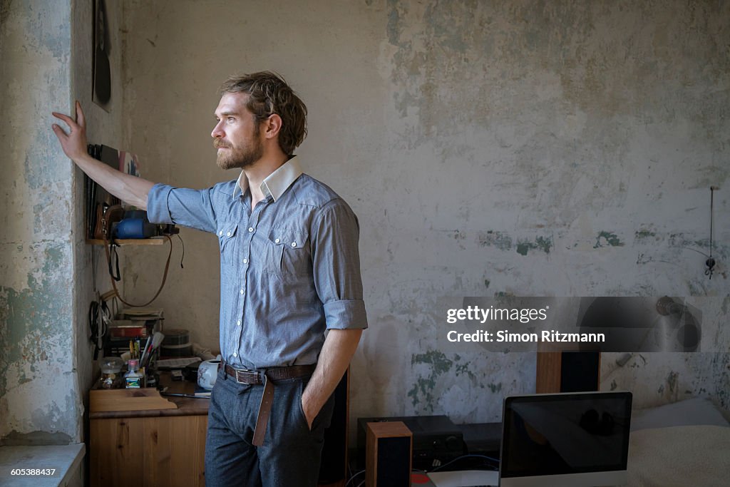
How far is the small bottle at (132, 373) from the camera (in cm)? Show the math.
Edges: (134, 358), (134, 388)
Actual span ~ 11.4 cm
Apparent span = 388 - 358 = 30 px
Focal length ~ 650 px
Distance from the camera = focal length * actual span / apparent span = 650 * 11.4 / 30 = 247.0 cm
